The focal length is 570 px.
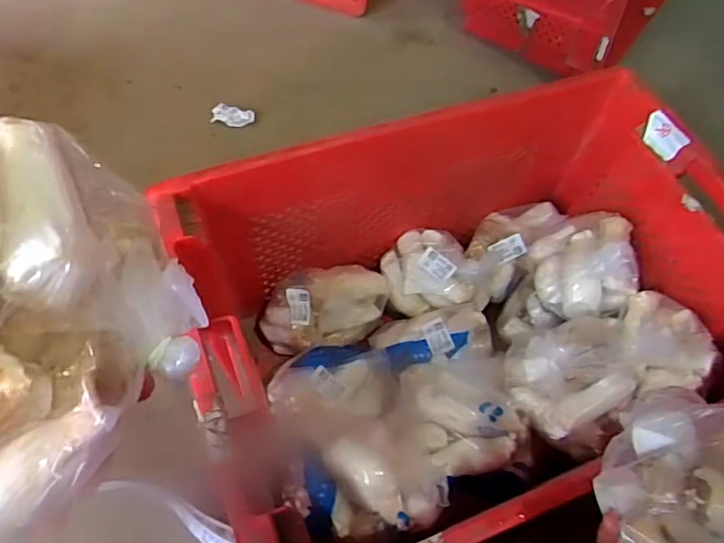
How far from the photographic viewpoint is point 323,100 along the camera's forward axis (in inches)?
41.89

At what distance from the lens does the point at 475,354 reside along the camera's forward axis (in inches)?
27.31

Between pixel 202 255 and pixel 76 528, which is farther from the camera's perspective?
pixel 76 528

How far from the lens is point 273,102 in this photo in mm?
1075

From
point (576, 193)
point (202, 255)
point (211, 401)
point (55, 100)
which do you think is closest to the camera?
point (211, 401)

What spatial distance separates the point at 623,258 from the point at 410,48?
0.706 metres

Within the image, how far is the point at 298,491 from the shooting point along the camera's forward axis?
1.884 feet

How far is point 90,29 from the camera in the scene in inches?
47.02

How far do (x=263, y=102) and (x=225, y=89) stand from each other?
3.78 inches

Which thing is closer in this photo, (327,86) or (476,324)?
(476,324)

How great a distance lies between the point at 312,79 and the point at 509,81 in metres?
0.390

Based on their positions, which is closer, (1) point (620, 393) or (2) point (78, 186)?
(2) point (78, 186)

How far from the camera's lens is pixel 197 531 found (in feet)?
2.233

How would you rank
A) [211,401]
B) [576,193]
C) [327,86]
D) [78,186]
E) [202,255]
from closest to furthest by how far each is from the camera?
[78,186]
[211,401]
[202,255]
[576,193]
[327,86]

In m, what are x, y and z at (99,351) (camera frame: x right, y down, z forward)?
(-0.090, 0.027, 0.197)

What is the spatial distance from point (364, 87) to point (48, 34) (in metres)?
0.650

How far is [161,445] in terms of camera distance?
0.763 metres

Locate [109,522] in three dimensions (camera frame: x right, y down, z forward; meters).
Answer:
(-0.298, 0.296, 0.677)

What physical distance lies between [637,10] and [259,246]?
1132 millimetres

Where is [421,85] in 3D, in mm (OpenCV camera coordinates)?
(115, -361, 1113)

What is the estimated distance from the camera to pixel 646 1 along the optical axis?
51.55 inches

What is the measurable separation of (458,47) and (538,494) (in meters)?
0.965

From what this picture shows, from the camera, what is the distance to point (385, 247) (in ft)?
2.741
